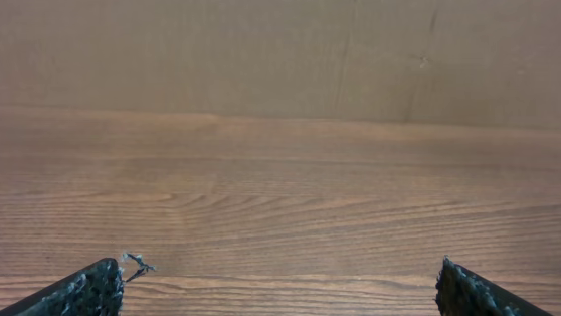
far object the cardboard wall at (262, 40) vs the spot at (237, 227) - the cardboard wall at (262, 40)
distance from camera to the spot at (503, 261) - 33.3 cm
the spot at (484, 181) camera depth - 46.7 cm
depth at the spot at (55, 2) - 52.1 cm
depth at the spot at (378, 47) - 57.7 cm
the spot at (344, 145) z distance from camera - 53.7 cm
camera depth of the spot at (193, 70) - 58.2 cm
